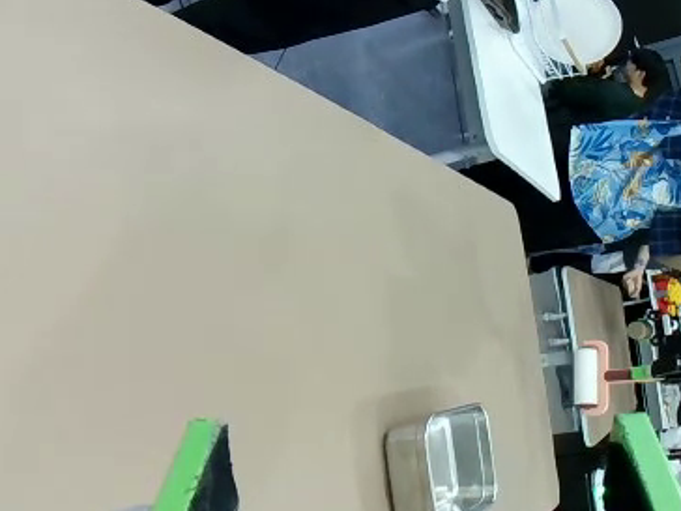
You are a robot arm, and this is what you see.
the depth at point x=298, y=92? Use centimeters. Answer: Around 67.6 cm.
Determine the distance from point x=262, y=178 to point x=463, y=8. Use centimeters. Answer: Around 92.8 cm.
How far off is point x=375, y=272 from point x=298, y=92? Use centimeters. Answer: Around 21.1 cm.
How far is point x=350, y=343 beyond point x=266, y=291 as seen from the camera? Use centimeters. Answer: Around 10.0 cm.
